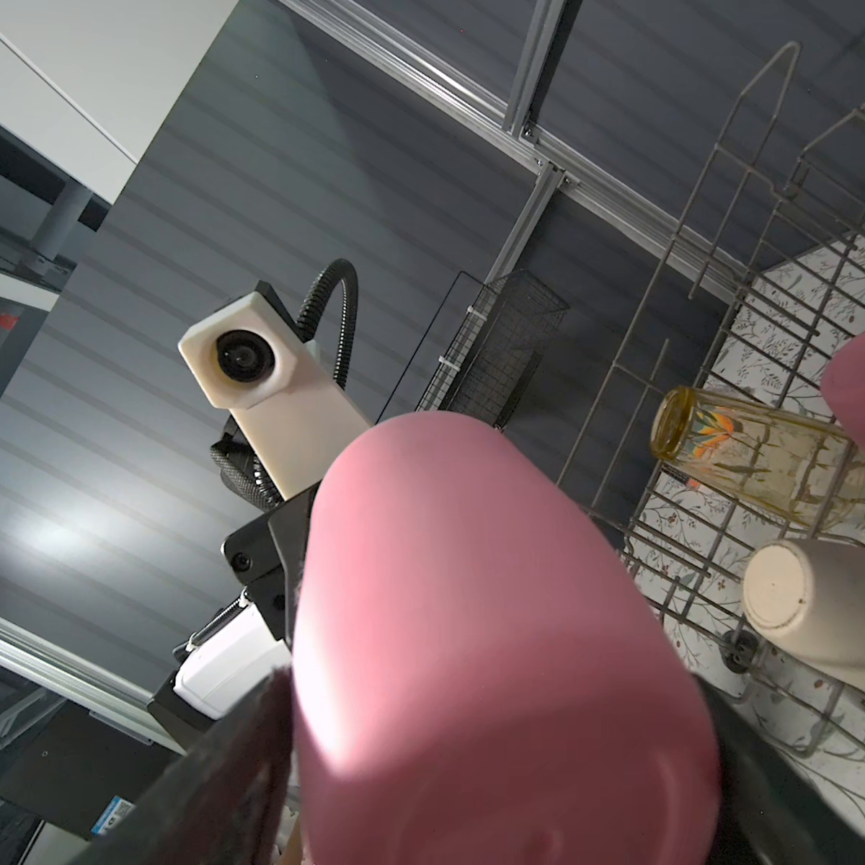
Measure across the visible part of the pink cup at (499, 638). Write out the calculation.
Actual span ≈ 5.9 cm
Edge pixels: (294, 638), (667, 638)
Span in the image = 667 − 294 = 373 px
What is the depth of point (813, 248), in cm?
70.7
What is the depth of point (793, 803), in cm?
6.4
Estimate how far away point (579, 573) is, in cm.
7.6
